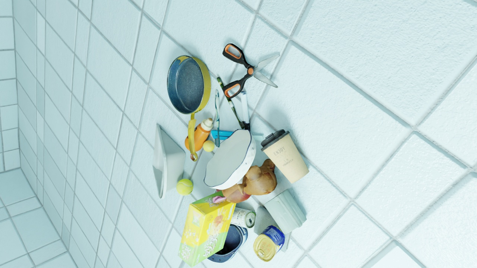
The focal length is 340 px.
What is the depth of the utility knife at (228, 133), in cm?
109.5
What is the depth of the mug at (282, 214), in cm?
96.6
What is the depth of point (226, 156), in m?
0.988
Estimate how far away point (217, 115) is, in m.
1.085
